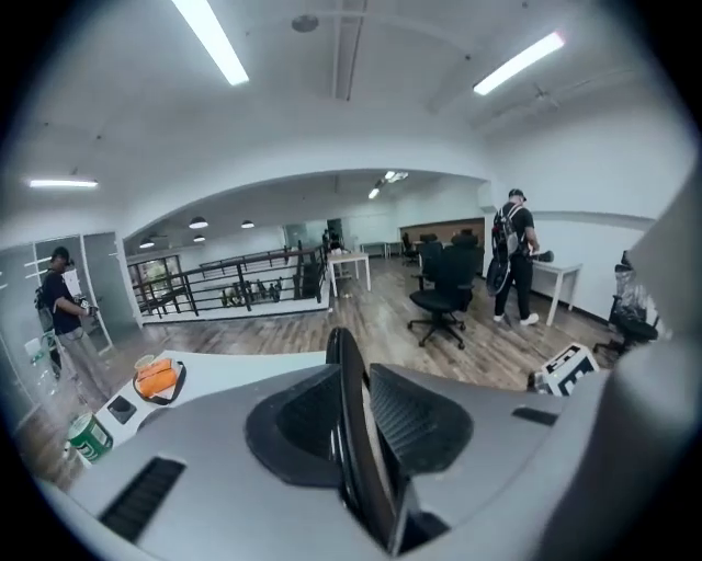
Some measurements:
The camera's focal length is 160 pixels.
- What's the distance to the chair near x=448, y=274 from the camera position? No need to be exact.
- 178 centimetres
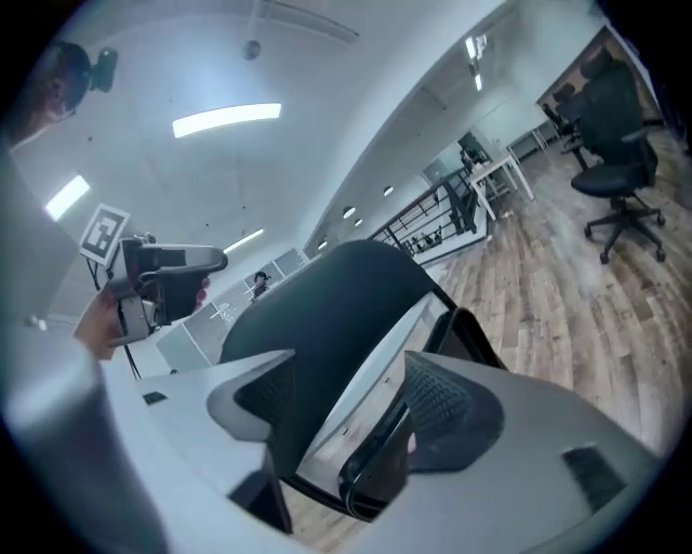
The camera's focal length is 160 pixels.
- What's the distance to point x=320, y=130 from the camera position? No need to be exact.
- 253 centimetres
